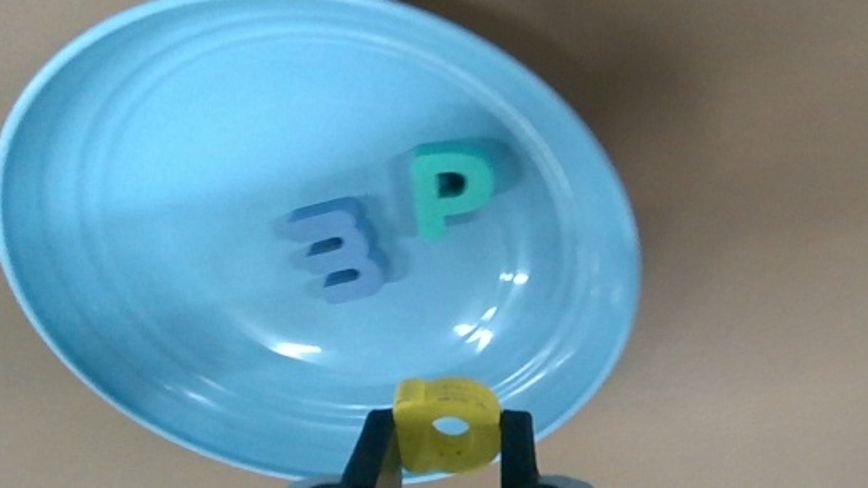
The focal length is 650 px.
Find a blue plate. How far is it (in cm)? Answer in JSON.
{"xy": [285, 199], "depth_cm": 21.0}
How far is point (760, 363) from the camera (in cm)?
25.7
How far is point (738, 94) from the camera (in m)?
0.20
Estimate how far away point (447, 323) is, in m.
0.24
